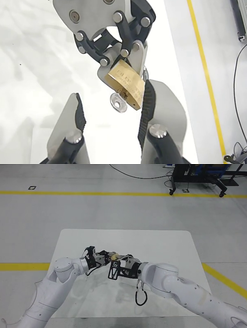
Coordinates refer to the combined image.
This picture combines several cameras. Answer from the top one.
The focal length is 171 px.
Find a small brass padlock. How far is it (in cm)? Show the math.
Pixel: (126, 82)
Edge pixels: (120, 94), (138, 74)
Span in pixels = √((138 − 120)² + (94 − 74)²) = 27 px
Real span ≈ 2.7 cm
Distance from the camera = focal length × real span / span in pixels = 171 × 2.7 / 27 = 17.1 cm
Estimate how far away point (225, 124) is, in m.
2.031
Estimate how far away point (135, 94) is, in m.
0.160
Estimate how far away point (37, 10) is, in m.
0.310
